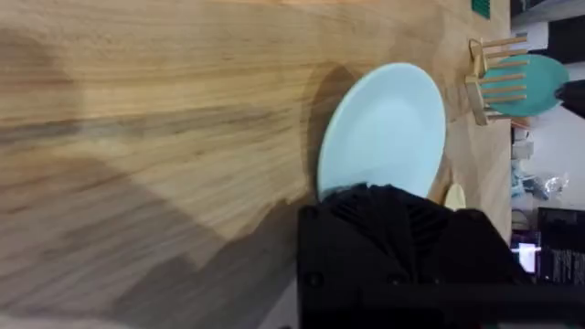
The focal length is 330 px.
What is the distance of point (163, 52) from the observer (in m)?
0.115

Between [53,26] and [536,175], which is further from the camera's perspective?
[536,175]

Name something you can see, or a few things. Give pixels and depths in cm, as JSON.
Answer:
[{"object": "blue plate", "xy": [384, 128], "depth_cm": 19.9}]

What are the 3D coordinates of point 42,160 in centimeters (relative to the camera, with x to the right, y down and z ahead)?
(-6.5, -0.2, 8.8)

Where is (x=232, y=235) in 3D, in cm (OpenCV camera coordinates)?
(-2.4, 2.9, 14.1)

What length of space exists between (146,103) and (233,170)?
0.146ft

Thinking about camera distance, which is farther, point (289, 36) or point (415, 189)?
point (415, 189)

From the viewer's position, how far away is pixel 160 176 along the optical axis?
0.115 meters

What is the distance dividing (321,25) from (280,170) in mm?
90

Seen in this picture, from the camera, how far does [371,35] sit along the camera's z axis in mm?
244

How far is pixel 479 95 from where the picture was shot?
1.670 ft

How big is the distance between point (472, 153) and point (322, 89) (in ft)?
1.467

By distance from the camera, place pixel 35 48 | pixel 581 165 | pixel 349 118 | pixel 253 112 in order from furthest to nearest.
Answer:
pixel 581 165 > pixel 349 118 > pixel 253 112 > pixel 35 48

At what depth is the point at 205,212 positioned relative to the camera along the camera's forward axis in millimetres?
129

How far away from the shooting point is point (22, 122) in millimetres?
85

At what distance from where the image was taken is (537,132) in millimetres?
2243

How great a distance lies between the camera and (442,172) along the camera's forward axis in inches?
15.90

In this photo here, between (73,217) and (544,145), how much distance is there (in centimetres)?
277.6
